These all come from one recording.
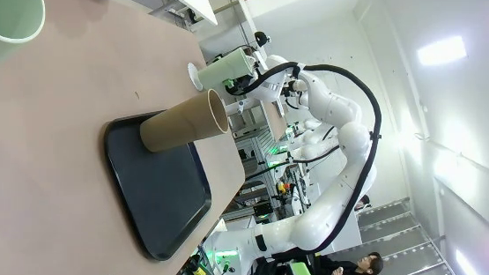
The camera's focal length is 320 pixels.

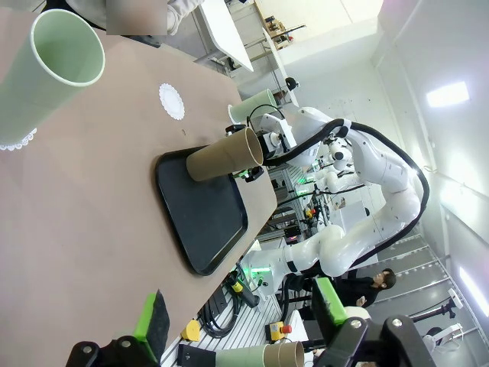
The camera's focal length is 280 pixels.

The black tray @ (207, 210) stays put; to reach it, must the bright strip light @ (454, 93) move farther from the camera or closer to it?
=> closer
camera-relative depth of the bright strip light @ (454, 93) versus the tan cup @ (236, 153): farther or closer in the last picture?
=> farther
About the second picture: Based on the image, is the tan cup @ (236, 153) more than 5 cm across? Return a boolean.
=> true
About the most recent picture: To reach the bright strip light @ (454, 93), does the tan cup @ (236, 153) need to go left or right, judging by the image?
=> right
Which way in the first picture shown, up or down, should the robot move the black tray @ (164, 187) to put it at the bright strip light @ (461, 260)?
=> down
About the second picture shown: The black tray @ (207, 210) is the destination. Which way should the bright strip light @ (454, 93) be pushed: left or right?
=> left
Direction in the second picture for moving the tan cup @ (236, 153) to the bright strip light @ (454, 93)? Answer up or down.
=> up
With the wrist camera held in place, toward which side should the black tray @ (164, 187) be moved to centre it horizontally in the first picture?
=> right
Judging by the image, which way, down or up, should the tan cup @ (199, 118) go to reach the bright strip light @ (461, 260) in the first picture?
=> down
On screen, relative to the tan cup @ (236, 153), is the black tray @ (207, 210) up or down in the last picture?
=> down
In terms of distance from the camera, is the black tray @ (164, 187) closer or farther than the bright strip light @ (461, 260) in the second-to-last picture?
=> closer
